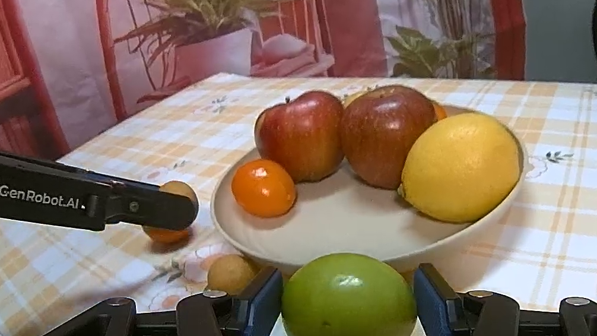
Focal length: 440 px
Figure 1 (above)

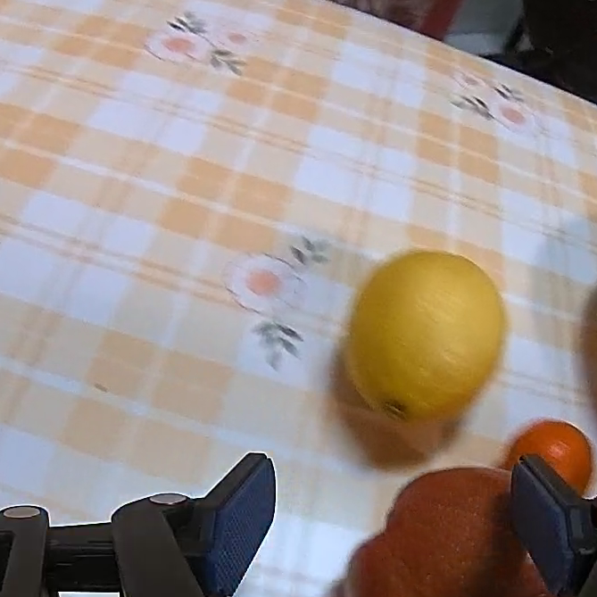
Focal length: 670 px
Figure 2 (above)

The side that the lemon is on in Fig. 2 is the right.
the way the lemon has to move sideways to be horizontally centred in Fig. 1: left.
